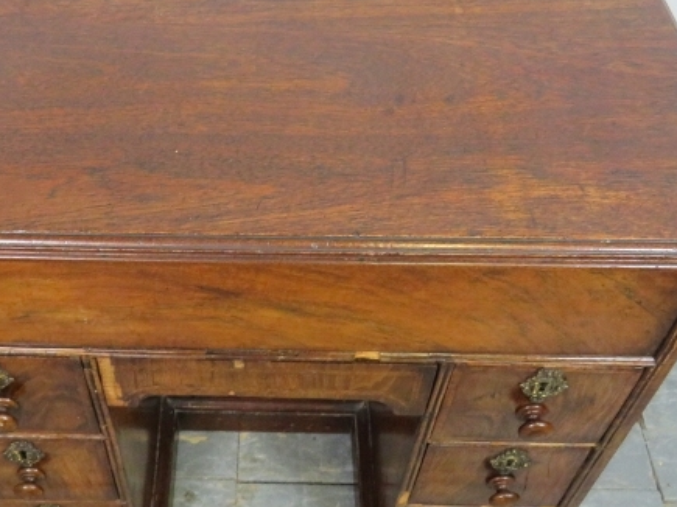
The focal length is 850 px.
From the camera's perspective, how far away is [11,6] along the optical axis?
890 millimetres

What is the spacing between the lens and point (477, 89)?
850 millimetres

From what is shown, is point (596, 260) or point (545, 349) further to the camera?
point (545, 349)

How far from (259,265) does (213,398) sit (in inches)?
31.4

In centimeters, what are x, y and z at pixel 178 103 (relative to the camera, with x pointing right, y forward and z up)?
(-15, 81, 14)

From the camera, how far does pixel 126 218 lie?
27.9 inches

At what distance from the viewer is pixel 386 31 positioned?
2.97ft

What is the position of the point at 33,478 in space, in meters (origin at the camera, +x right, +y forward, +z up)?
(-0.40, 1.09, -0.29)

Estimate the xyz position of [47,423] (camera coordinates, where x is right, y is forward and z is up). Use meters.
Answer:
(-0.35, 1.00, -0.20)

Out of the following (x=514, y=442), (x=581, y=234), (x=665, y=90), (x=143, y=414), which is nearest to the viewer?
(x=581, y=234)

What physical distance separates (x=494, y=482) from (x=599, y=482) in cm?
52

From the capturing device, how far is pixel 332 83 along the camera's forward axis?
84 centimetres

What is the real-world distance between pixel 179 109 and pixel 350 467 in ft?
2.98

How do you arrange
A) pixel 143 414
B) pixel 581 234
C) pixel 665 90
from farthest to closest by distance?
pixel 143 414 → pixel 665 90 → pixel 581 234

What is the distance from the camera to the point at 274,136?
0.79 meters

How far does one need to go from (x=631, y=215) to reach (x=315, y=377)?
40 centimetres

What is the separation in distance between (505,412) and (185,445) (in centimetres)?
72

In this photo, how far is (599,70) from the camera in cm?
88

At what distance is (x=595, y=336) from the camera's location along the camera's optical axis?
2.91 ft

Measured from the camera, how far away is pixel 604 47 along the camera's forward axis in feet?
2.98

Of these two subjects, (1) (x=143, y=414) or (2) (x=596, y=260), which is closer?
(2) (x=596, y=260)

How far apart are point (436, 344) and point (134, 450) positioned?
57cm

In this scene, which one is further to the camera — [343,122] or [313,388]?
[313,388]
